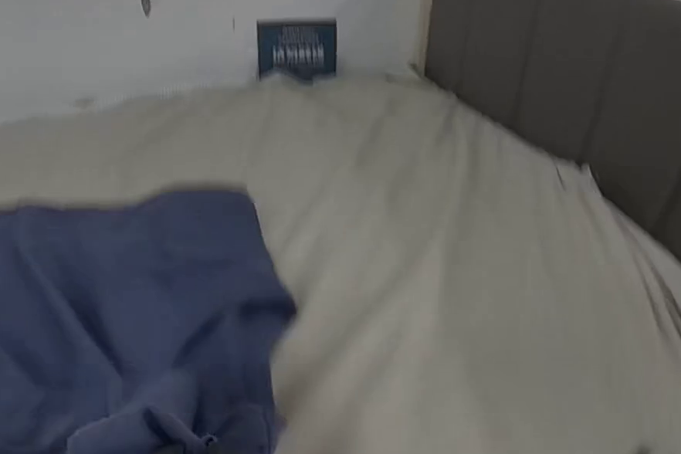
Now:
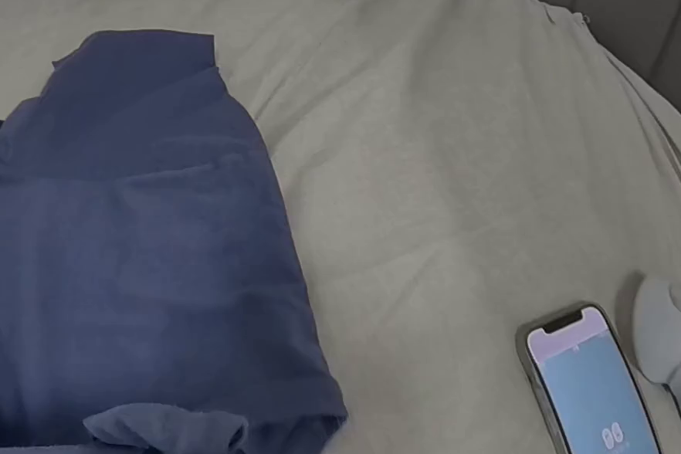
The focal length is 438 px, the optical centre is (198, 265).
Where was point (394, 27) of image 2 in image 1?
[421, 213]
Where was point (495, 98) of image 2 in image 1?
[517, 289]
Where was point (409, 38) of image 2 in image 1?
[436, 228]
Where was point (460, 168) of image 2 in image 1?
[489, 378]
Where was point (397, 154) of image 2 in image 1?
[433, 372]
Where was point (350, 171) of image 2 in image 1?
[392, 396]
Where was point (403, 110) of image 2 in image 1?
[437, 319]
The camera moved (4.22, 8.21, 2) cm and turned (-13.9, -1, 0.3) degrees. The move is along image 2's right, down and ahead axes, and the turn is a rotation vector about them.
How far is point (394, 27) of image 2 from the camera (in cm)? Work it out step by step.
Match in image 1: (421, 213)
Lens distortion: too large to triangulate
Depth by eye ≈ 36.3 cm
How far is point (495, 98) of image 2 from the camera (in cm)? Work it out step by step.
Match in image 1: (517, 289)
Lens distortion: too large to triangulate
Depth by eye ≈ 29.7 cm
